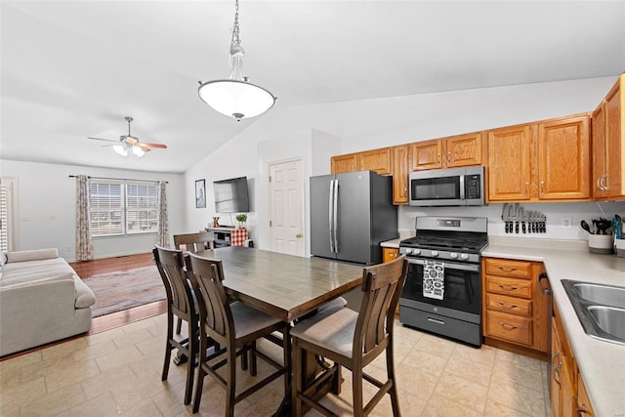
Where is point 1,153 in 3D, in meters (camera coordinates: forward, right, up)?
(5.25, -6.33, 1.11)

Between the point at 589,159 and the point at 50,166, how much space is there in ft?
30.8

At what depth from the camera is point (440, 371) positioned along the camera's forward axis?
2104mm

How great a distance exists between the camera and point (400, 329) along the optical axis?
2811 mm

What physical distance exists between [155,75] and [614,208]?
17.5 feet

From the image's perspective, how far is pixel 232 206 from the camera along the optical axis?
5.71 meters

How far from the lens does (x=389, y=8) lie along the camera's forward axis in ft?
5.74

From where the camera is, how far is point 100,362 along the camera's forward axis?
229cm

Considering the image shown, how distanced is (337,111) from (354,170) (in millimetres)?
1074

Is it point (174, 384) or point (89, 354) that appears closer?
point (174, 384)

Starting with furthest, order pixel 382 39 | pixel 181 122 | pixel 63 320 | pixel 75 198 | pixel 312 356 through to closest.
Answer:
1. pixel 75 198
2. pixel 181 122
3. pixel 63 320
4. pixel 382 39
5. pixel 312 356

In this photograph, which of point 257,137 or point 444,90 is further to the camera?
point 257,137

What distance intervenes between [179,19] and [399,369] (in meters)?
3.51

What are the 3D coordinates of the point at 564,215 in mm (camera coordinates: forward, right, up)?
(2520, 2465, -67)

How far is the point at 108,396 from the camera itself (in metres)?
1.88

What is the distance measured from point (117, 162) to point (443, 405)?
313 inches

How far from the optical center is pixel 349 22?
6.46 feet

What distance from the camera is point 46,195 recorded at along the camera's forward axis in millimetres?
6047

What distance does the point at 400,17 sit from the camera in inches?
71.4

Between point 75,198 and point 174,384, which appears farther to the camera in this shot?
point 75,198

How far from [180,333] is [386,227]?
8.65 ft

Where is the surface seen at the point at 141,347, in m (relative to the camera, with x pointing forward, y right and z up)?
(2.53, -1.68, -1.36)

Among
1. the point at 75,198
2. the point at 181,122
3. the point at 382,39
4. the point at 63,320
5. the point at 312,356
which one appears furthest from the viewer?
the point at 75,198
